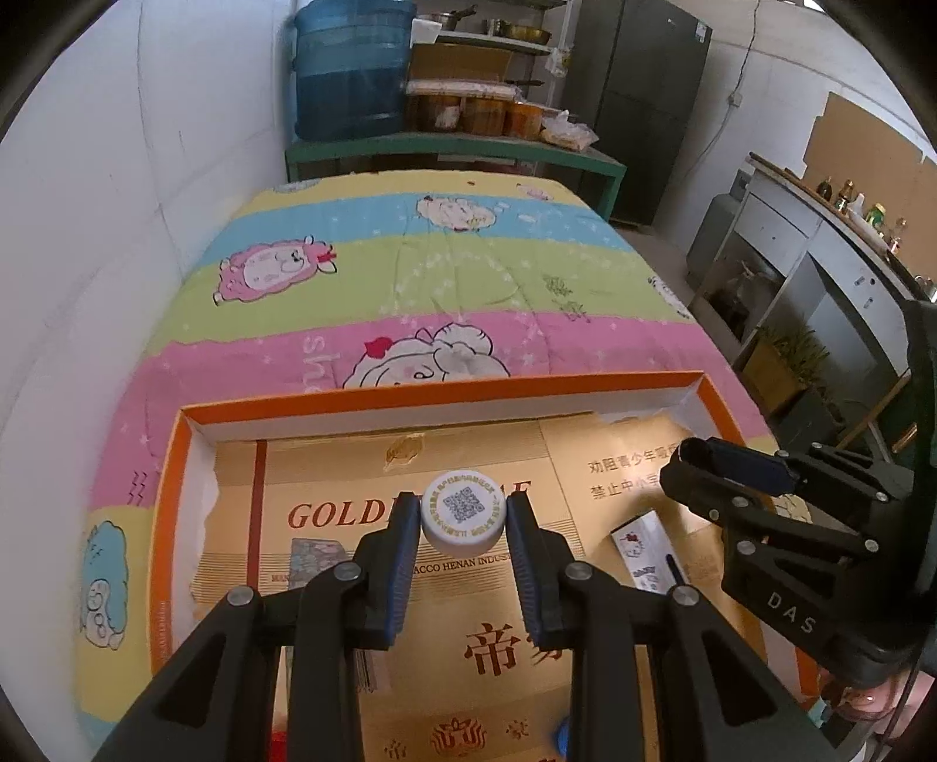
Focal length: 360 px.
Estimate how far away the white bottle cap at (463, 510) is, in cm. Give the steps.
Real size ≈ 3.1 cm
Edges: (463, 469), (463, 558)
Size in pixels = 558 - 469 = 89 px
Distance from the camera = focal length * real size / size in pixels = 360 * 3.1 / 89 = 12.5 cm
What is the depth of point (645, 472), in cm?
17.9
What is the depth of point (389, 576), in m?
0.07
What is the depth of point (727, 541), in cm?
9.7
